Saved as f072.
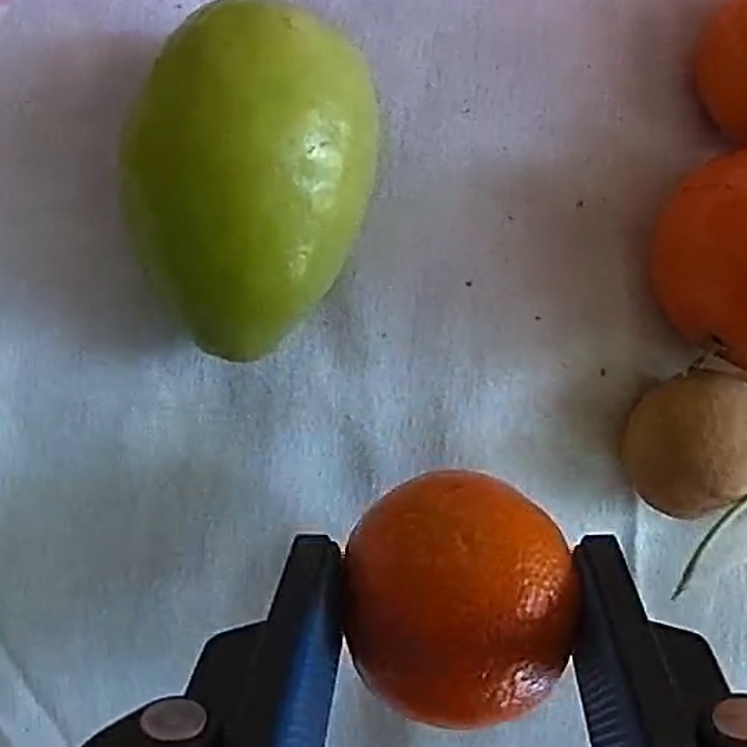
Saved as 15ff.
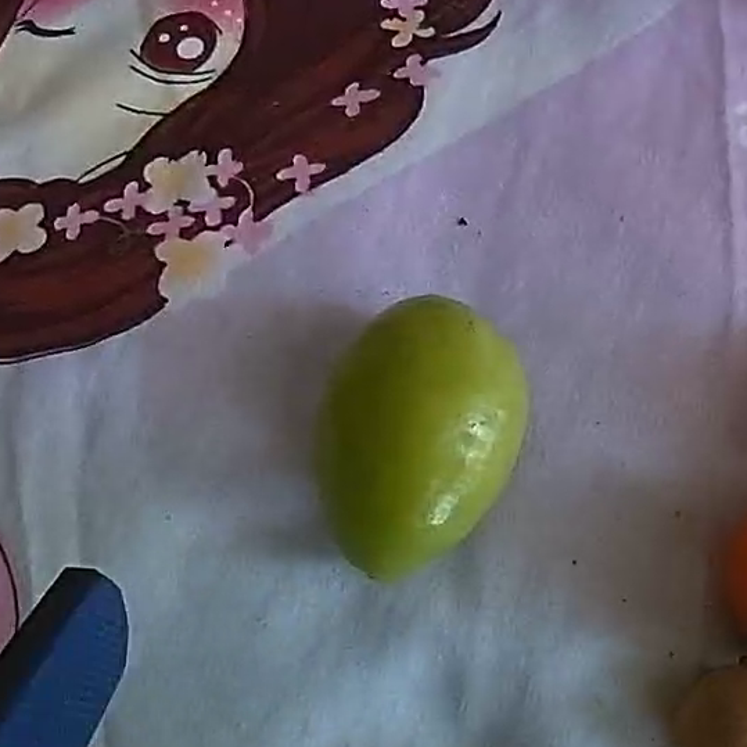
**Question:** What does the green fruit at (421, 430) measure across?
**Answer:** 3.8 centimetres

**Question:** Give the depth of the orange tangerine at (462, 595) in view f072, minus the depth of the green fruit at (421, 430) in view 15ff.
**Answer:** -4.5 centimetres

